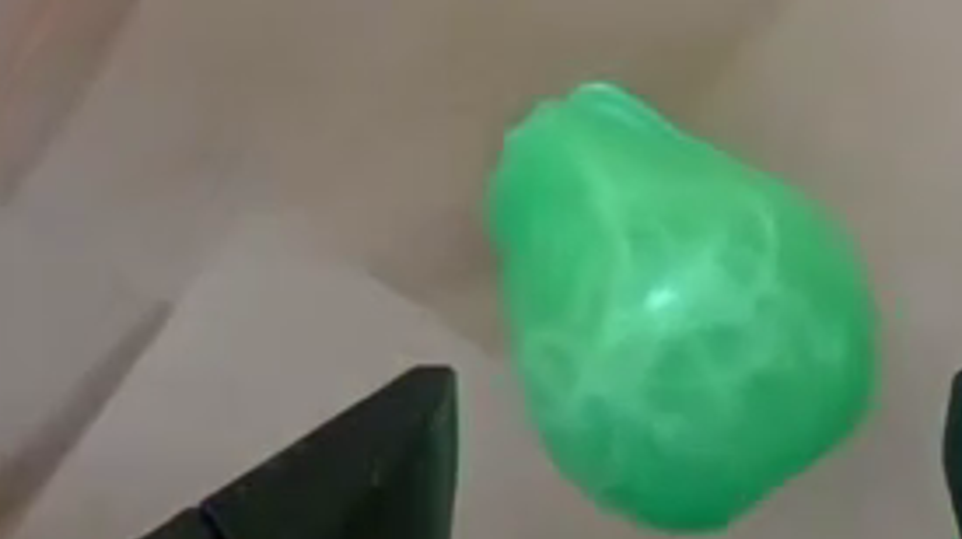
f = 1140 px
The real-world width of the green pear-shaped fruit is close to 1.6in.
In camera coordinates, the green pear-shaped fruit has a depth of 5.0in.
